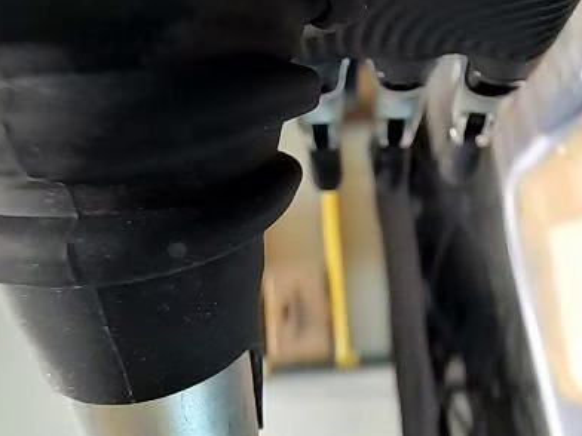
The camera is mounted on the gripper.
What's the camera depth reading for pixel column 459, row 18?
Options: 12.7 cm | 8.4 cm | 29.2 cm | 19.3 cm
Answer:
8.4 cm
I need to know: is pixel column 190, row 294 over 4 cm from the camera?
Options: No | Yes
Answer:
Yes
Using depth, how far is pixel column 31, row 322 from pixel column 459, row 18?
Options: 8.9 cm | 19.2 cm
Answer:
8.9 cm
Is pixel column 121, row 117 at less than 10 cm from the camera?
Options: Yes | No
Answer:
Yes
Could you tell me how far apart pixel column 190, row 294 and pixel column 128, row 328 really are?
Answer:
1.0 cm
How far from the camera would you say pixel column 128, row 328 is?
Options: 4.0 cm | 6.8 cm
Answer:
6.8 cm
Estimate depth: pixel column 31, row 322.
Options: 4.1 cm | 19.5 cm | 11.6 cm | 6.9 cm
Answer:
6.9 cm
